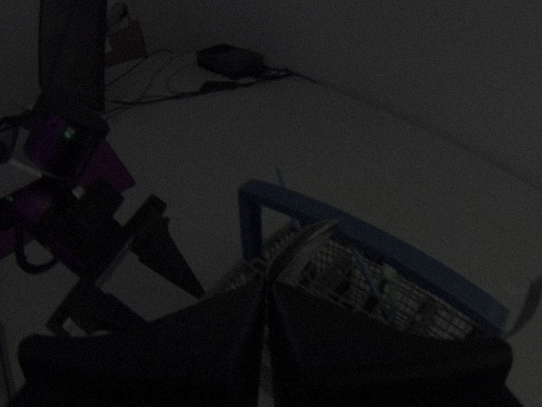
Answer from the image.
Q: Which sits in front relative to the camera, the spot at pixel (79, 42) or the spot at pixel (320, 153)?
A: the spot at pixel (320, 153)
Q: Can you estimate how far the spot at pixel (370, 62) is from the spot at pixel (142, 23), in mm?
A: 1722mm
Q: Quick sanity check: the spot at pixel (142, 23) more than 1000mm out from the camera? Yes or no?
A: yes
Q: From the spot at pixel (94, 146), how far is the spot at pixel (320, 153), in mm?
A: 474mm
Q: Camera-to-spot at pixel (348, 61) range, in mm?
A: 807mm
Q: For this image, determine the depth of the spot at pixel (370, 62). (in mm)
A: 757mm
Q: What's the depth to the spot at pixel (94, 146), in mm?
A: 260mm
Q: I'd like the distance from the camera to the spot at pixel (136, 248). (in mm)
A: 304mm
